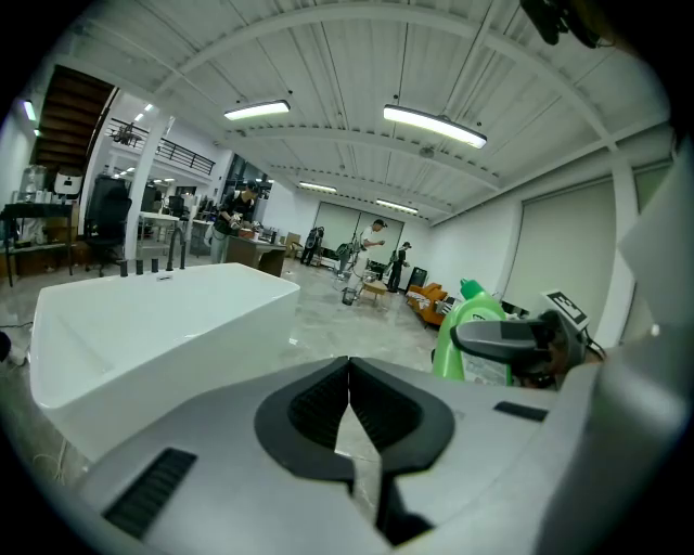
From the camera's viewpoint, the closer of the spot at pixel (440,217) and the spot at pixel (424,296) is the spot at pixel (424,296).
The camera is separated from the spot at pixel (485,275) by 2.39 m.
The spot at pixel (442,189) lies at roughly 3.27 m from the camera.
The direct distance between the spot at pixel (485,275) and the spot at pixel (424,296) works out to 1.67 m.
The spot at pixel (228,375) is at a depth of 0.63 m.
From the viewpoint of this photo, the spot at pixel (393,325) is 2.61 m away.
